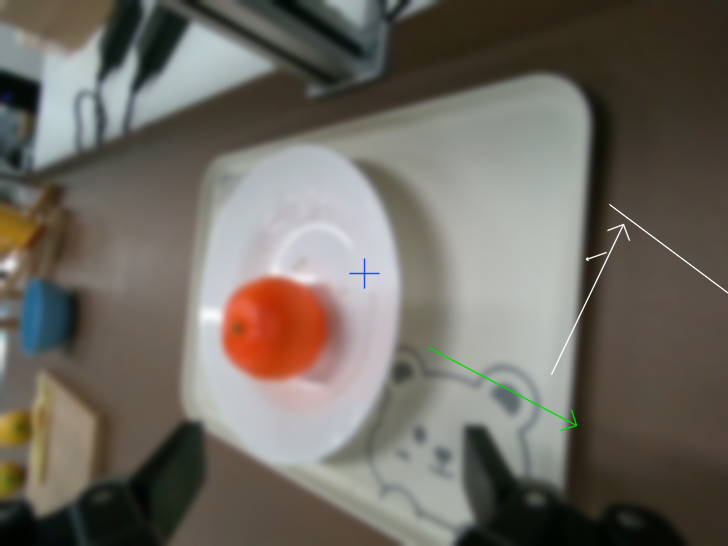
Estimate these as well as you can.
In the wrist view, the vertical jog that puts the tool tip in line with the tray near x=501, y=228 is 7.6 cm up.
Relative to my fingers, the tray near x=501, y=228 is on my right.
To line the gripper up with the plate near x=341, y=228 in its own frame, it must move 7.5 cm up.
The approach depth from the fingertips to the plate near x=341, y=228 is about 15.9 cm.
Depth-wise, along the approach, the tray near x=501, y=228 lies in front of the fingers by 9.1 cm.
